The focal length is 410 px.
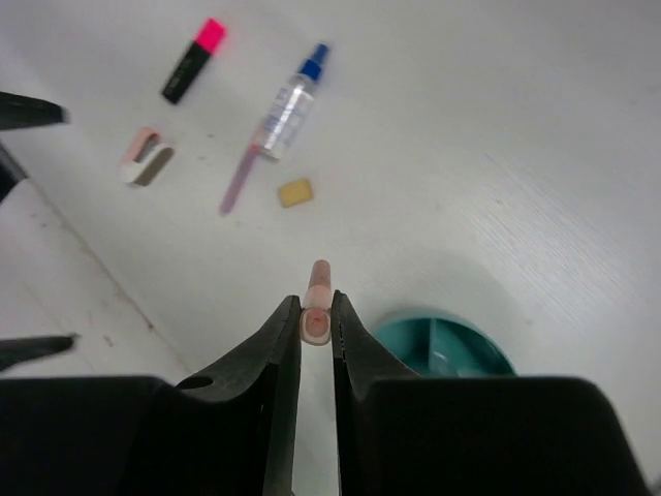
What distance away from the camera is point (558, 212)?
0.397 m

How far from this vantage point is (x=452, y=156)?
41.8 cm

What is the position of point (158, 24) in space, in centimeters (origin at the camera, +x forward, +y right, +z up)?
(48.8, -21.0, 27.4)

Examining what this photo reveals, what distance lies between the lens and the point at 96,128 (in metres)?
0.502

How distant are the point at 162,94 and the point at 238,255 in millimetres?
209

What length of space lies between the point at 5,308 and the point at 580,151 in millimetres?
698

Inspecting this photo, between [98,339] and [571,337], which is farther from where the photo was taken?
[98,339]

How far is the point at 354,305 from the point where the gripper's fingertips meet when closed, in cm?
28.9

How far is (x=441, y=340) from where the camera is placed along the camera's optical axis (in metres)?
0.391

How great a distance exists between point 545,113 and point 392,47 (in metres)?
0.171

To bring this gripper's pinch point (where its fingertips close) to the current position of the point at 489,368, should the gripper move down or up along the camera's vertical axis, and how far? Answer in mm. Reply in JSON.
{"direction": "down", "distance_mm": 88}

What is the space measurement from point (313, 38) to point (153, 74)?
200mm

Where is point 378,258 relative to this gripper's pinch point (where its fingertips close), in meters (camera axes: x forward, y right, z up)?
(0.282, 0.053, 0.011)

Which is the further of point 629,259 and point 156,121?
point 156,121

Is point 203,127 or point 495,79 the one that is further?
point 203,127

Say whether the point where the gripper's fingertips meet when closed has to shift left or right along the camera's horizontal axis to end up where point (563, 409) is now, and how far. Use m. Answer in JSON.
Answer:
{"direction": "right", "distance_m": 0.023}

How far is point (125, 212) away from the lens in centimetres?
49.1

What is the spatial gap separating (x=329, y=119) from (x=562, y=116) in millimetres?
234

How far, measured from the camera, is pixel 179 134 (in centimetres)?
47.9

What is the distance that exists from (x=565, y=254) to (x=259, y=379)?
401 mm

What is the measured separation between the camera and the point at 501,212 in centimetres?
40.8

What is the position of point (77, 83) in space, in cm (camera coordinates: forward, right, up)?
(50.9, -32.1, 21.1)

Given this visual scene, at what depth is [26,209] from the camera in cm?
51.7

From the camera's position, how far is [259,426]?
0.207ft

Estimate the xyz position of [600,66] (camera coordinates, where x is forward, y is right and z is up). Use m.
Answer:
(0.393, 0.261, 0.179)
